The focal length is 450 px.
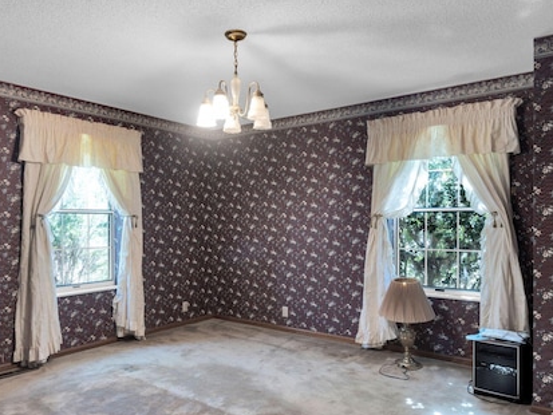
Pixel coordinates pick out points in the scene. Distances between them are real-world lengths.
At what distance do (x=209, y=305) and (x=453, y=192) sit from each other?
3.39 metres

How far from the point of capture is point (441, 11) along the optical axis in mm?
2793

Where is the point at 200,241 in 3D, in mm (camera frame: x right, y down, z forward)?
(-1042, 466, 5957)

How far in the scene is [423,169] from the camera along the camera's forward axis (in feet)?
15.2

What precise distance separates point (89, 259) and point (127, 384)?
1.71 m

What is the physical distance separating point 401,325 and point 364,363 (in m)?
0.61

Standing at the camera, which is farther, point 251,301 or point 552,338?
point 251,301

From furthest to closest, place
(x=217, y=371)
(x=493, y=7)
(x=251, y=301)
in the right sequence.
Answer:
(x=251, y=301) > (x=217, y=371) > (x=493, y=7)

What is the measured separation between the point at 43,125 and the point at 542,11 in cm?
405

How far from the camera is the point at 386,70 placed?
3.85 metres

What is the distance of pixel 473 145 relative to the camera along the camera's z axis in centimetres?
421

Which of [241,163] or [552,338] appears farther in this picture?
[241,163]

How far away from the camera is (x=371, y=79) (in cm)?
409

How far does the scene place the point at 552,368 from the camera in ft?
10.2

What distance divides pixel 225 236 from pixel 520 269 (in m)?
3.42

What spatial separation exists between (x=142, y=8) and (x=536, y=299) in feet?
10.5

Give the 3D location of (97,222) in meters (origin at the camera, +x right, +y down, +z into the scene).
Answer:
(-2.01, 0.17, 4.85)

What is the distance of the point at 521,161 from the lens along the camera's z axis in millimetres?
4091

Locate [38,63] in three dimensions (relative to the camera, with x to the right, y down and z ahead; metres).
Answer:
(-1.88, -1.13, 3.43)

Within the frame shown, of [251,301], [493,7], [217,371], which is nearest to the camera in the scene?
[493,7]

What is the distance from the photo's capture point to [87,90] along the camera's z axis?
419 centimetres

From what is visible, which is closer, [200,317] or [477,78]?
[477,78]

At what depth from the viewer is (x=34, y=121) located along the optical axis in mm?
4069
